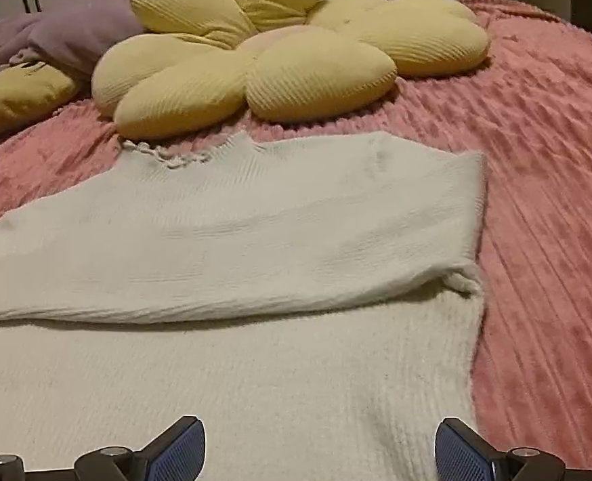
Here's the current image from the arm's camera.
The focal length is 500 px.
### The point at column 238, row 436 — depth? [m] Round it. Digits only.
0.19

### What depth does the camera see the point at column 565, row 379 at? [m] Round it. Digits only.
0.18

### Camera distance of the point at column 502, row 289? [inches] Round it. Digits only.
9

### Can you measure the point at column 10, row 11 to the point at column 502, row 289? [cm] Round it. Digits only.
258

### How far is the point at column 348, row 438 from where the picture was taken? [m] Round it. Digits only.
0.18

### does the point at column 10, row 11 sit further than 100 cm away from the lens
yes

